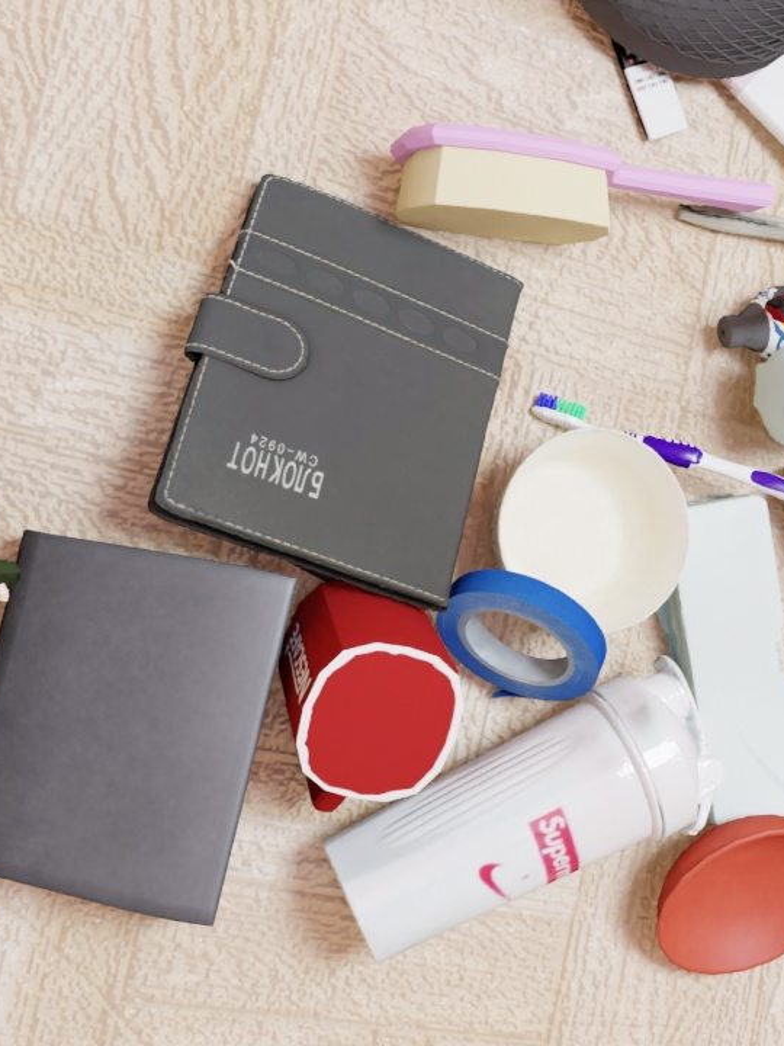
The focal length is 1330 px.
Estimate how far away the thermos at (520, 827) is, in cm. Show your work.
Opposite edges: (338, 883), (698, 731)
Real size across the view ≈ 21.9 cm
Apparent size = √((698 - 338)² + (883 - 731)²) = 391 px
Distance from the camera = focal length · real size / apparent size = 1330 · 21.9 / 391 = 74.5 cm
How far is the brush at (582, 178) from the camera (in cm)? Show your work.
Opposite edges: (390, 153), (775, 202)
Real size across the view ≈ 22.2 cm
Apparent size = √((775 - 390)² + (202 - 153)²) = 388 px
Distance from the camera = focal length · real size / apparent size = 1330 · 22.2 / 388 = 76.1 cm
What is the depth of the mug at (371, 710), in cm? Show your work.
Opposite edges: (331, 582), (331, 811)
Real size across the view ≈ 12.0 cm
Apparent size = 811 - 582 = 229 px
Distance from the camera = focal length · real size / apparent size = 1330 · 12.0 / 229 = 69.7 cm
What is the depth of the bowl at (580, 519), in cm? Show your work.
Opposite edges: (512, 473), (679, 578)
Real size across the view ≈ 11.4 cm
Apparent size = √((679 - 512)² + (578 - 473)²) = 197 px
Distance from the camera = focal length · real size / apparent size = 1330 · 11.4 / 197 = 77.0 cm
